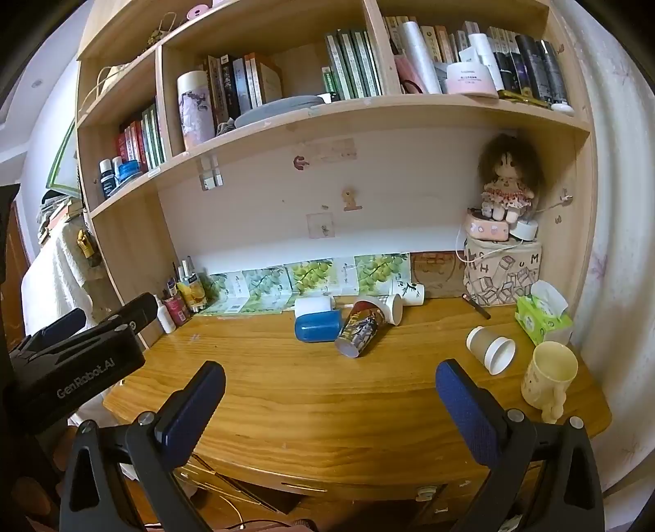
If the blue plastic cup located at (321, 325) were perfectly sharp in this shot, would any blur on the white cup located at (494, 350) come from it being in front of the focus or behind the focus?
Answer:
in front of the focus
Which sideways nudge to the blue plastic cup located at (321, 325) is the risky one with the green tissue pack nearby, left or right from the camera's view?
Answer:
right
If the photo is flipped horizontally, on which side of the green tissue pack would the brown paper cup located at (364, 320) appear: right or left?
Answer:
right
Which half of the picture would contain the white cup located at (494, 350), left or right, after a flip that keeps the top and bottom edges where they are?
Answer:
left
Seen from the camera, does reaching the white cup located at (494, 350) from its left put the hand between the blue plastic cup located at (321, 325) and the white cup located at (494, 350)?
Answer:
yes
